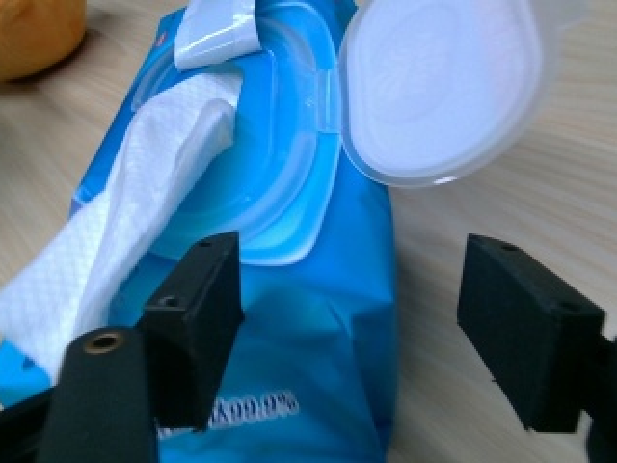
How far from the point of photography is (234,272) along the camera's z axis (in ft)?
0.303

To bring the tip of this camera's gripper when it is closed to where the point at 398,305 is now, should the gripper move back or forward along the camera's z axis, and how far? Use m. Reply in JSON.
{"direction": "forward", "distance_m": 0.052}

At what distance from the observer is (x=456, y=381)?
0.471ft

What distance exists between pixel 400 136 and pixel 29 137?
314 mm

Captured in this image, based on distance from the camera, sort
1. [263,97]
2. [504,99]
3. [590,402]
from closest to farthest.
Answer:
[590,402], [504,99], [263,97]

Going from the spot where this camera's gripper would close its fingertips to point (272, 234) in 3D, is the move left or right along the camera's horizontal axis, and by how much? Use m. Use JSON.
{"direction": "left", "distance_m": 0.020}

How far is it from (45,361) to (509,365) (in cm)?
11.1

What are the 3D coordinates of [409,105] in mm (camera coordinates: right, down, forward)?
(28, -35, 116)

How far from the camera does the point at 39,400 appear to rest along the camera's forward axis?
65 mm

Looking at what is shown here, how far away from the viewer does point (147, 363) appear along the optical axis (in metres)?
0.062

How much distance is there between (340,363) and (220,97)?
10.8cm

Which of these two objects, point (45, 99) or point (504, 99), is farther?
point (45, 99)

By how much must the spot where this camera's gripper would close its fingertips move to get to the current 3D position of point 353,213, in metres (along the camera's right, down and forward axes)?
(0.003, -0.012, 0.005)

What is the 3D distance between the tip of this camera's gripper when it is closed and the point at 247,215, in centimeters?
3.8

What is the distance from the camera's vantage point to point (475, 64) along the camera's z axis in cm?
10.8

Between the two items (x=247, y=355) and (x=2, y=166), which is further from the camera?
(x=2, y=166)

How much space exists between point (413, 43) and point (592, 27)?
176 millimetres

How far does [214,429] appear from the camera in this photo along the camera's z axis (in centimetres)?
11.1

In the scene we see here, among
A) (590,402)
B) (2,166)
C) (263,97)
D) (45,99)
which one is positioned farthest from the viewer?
(45,99)

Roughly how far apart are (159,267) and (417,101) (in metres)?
0.090

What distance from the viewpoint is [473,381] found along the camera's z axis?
0.466 ft

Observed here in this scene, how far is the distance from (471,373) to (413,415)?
2.5 centimetres

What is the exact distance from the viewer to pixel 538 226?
0.555 ft

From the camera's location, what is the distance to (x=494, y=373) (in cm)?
8.5

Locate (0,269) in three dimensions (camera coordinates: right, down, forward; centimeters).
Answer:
(-17.5, 2.1, 23.7)

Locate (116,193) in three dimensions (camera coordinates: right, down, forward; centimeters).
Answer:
(-6.2, -1.2, 13.6)

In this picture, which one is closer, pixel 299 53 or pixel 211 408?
pixel 211 408
